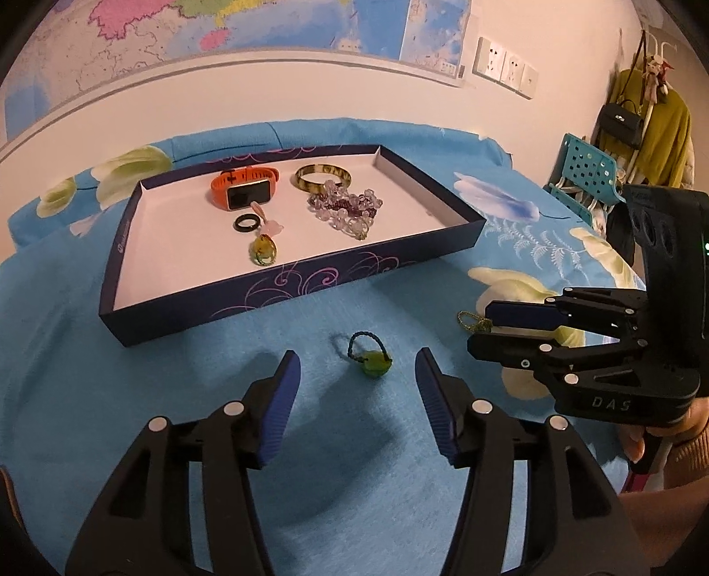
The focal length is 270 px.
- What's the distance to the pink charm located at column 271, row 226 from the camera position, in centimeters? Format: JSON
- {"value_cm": 20.1}
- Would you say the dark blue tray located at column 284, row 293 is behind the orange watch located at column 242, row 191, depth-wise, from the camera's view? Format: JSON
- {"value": false}
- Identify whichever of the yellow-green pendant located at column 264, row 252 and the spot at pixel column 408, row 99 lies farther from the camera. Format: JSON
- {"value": "spot at pixel column 408, row 99"}
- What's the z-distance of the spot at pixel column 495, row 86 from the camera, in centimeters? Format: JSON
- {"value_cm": 41.4}
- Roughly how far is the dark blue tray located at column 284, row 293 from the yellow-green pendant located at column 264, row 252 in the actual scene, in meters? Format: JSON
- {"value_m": 0.040}
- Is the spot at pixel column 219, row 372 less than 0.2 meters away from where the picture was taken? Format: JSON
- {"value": true}
